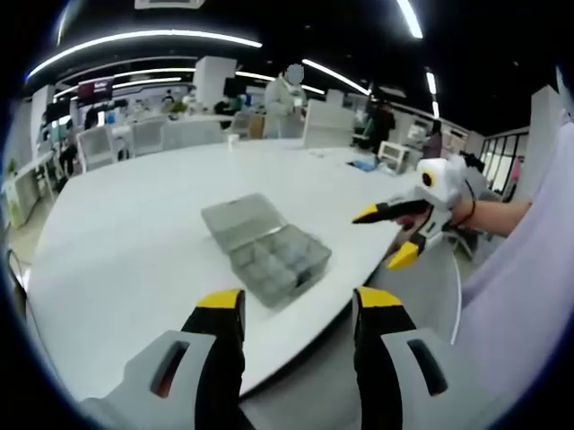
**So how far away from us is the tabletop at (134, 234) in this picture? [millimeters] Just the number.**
349

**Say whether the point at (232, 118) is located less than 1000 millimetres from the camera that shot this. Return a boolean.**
False

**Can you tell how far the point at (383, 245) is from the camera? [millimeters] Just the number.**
482

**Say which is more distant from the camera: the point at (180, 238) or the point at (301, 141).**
point at (301, 141)

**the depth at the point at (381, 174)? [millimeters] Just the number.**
1138

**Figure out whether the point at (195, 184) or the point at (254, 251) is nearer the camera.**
point at (254, 251)

